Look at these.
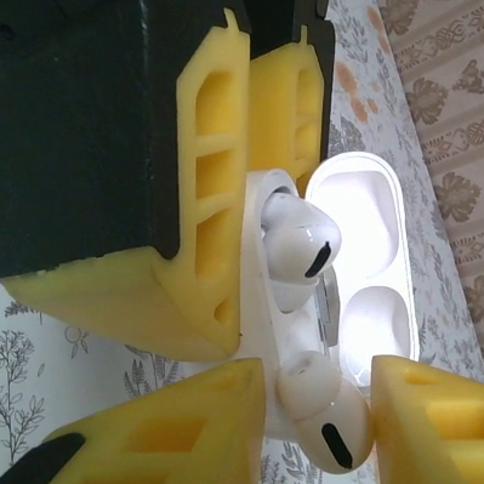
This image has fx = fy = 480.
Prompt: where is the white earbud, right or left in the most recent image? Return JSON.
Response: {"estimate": "right"}

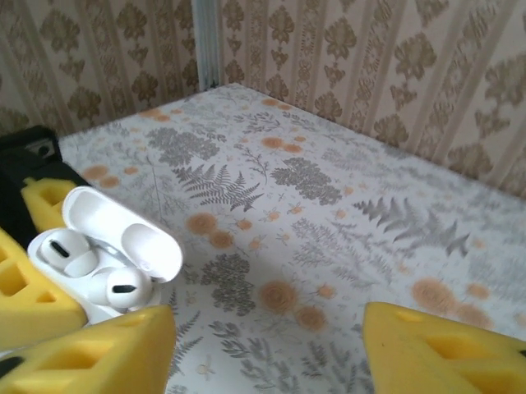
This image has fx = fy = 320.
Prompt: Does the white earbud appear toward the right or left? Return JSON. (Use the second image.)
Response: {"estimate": "left"}

